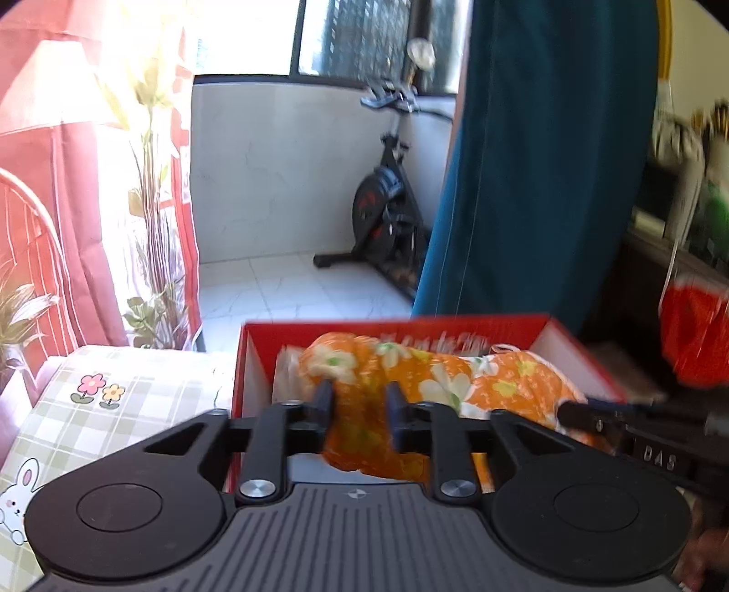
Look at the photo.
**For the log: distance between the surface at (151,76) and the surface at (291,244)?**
1521 mm

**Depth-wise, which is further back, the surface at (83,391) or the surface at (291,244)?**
The surface at (291,244)

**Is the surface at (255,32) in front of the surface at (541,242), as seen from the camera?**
No

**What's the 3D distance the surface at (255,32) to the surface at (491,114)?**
1777 mm

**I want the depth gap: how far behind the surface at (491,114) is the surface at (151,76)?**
131 mm

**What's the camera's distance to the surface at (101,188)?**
402 mm

